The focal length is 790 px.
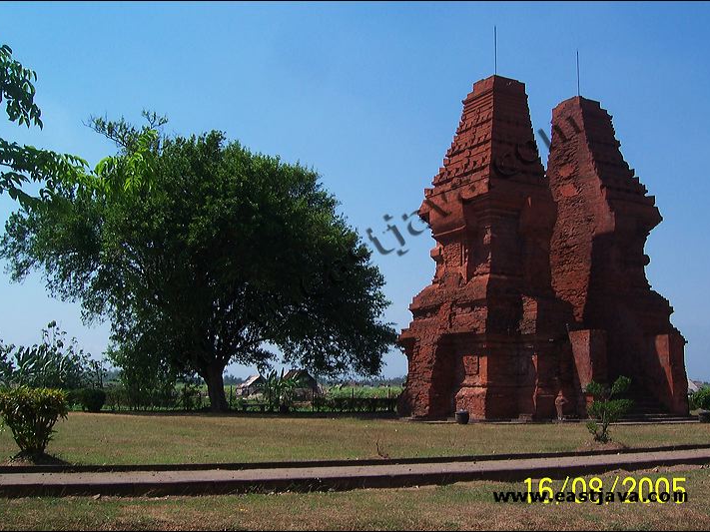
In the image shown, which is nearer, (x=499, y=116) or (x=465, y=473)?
(x=465, y=473)

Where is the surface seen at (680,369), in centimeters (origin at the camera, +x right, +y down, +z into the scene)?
(943, 301, 2265)

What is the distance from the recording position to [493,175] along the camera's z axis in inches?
906

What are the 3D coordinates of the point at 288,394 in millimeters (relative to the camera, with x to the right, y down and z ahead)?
(-3285, 6332, 38859)

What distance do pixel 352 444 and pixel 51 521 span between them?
317 inches

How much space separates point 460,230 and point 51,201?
16.0 m

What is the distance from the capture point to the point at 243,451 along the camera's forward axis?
1265 cm

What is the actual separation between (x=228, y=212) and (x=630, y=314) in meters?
13.5

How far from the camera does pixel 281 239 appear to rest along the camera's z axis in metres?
28.3

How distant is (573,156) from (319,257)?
10.3m

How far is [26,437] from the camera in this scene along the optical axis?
10633 mm

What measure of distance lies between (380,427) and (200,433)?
15.0 feet

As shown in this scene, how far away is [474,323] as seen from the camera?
2217cm

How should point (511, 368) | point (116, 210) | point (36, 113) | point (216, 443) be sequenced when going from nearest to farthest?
point (36, 113) < point (216, 443) < point (511, 368) < point (116, 210)

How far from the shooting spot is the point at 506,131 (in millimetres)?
23831

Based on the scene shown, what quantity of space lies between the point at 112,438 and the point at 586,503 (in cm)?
998

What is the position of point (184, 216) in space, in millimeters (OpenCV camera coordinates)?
(-5962, -1744, 27693)

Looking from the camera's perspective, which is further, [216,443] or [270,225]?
[270,225]

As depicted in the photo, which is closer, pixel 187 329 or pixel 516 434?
pixel 516 434

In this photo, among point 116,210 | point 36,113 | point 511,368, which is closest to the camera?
point 36,113

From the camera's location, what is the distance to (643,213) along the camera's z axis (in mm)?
25698

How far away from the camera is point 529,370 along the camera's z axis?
21623mm

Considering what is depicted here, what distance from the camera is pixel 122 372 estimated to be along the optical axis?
103 ft
